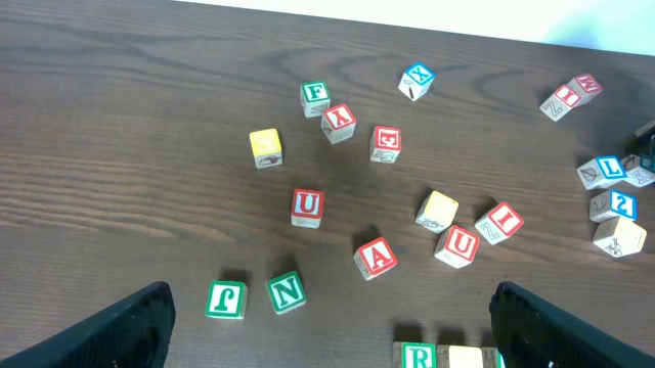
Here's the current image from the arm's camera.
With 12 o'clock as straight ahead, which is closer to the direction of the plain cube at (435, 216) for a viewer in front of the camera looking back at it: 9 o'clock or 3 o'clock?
9 o'clock.

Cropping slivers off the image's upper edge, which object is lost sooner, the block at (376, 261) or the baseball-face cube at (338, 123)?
The baseball-face cube.

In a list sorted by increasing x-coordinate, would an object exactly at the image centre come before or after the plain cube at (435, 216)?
Before.

